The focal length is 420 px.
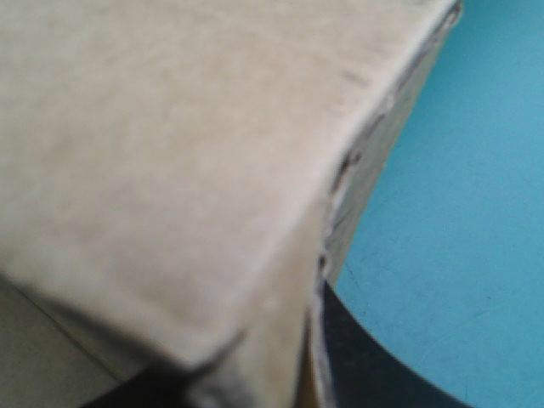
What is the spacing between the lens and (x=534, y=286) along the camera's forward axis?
247 mm

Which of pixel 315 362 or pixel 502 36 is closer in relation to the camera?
pixel 315 362

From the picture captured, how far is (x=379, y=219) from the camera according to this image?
0.876 feet

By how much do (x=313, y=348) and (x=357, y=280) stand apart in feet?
0.570

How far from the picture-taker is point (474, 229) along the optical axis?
265 millimetres

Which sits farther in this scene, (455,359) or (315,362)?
(455,359)

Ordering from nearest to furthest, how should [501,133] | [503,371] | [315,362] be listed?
[315,362] < [503,371] < [501,133]

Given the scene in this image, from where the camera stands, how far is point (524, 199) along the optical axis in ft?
0.913

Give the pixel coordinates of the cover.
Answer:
(187, 153)

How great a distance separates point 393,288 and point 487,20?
0.888 feet

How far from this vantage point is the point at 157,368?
70 millimetres

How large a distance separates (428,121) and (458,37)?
0.103 metres

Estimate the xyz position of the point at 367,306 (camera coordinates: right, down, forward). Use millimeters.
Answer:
(55, 69, 239)

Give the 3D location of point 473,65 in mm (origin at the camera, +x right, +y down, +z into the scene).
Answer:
(164, -96, 343)

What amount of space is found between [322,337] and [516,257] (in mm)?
223

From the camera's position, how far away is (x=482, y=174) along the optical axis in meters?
0.287

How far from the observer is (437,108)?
0.318 meters

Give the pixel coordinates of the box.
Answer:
(171, 170)

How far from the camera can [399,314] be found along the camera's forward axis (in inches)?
9.33
